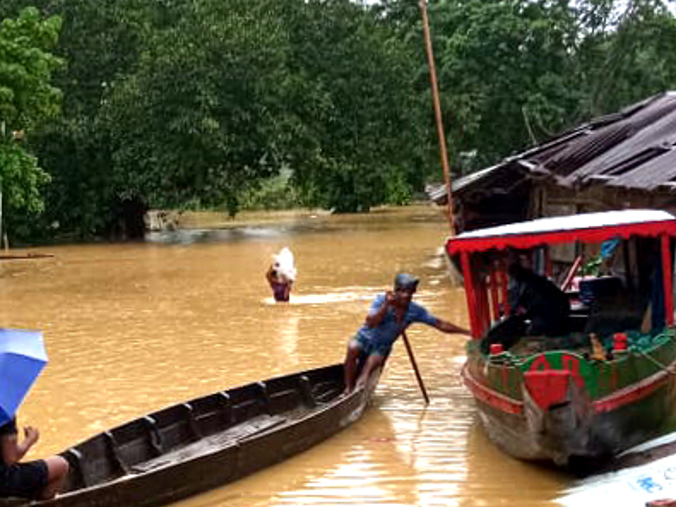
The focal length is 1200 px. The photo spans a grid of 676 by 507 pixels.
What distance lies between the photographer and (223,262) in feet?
117

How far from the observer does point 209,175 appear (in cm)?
4497

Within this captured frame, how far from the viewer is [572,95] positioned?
4516 centimetres

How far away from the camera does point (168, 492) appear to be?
30.5ft

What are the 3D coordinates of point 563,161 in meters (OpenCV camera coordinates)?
(4.14, -1.70, 23.00)

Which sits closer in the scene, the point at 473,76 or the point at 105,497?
the point at 105,497

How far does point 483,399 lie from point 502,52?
116 ft

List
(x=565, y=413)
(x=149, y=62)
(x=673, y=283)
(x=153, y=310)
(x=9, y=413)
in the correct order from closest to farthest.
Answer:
(x=9, y=413)
(x=565, y=413)
(x=673, y=283)
(x=153, y=310)
(x=149, y=62)

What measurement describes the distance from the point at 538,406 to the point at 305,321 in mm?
12338

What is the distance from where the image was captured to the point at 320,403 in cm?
1366

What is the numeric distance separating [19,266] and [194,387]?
22724 millimetres

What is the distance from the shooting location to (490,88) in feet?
149

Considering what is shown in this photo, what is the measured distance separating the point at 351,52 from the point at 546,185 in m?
24.5

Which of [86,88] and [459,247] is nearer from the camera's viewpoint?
[459,247]

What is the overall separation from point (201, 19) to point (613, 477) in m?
37.4

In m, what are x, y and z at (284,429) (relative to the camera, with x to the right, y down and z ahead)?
(-0.49, 1.61, 11.00)

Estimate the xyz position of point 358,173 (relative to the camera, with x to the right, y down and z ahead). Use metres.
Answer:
(0.75, -3.12, 47.43)

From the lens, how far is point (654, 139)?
68.4 ft

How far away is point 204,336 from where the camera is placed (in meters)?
19.7

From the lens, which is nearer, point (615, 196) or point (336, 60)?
point (615, 196)

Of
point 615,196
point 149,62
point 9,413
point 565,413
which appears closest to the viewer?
point 9,413

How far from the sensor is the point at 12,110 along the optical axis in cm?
3425

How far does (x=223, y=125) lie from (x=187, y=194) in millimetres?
3348
